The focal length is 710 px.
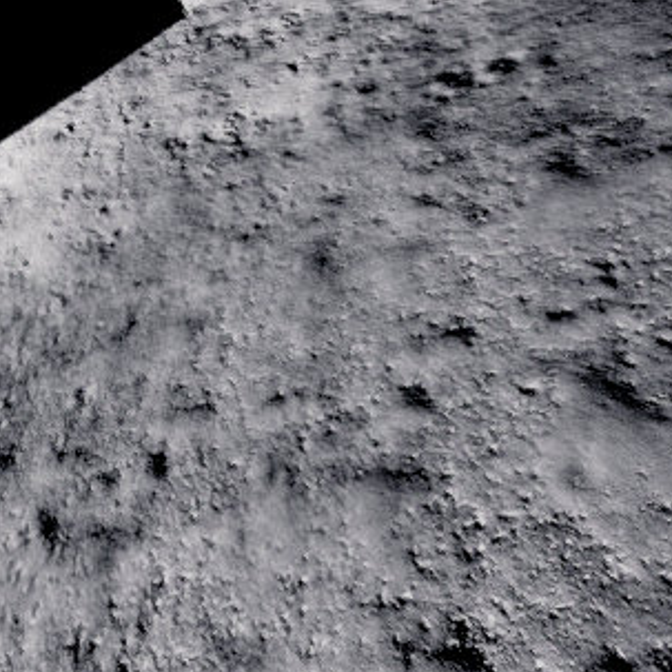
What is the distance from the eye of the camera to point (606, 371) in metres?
7.46

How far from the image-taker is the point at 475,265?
32.2ft

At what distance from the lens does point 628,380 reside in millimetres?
7230

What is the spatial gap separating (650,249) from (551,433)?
2728mm

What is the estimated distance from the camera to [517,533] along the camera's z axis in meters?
6.73

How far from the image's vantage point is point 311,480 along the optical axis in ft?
28.5

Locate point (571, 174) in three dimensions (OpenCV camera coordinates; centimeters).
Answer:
(339, -231, 1008)

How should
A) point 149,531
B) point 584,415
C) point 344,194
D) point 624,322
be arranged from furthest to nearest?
1. point 344,194
2. point 149,531
3. point 624,322
4. point 584,415

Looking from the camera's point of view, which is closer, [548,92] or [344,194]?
[548,92]

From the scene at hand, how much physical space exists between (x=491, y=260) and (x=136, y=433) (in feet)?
19.7

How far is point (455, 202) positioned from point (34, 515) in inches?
317

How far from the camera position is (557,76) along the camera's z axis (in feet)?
39.6

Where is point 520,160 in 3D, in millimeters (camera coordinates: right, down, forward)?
(2887, -2708, 10987)

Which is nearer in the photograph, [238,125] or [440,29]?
[440,29]

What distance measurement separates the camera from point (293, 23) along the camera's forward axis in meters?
21.1

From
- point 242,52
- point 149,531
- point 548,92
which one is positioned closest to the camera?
point 149,531

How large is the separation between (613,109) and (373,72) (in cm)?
688

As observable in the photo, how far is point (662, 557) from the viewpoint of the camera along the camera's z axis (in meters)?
5.83

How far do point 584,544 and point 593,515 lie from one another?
301 mm

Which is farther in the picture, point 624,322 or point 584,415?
point 624,322

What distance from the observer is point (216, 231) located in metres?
14.5

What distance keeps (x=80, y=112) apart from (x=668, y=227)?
67.7ft

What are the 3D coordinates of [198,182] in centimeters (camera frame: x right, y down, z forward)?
(-305, -342, 1645)
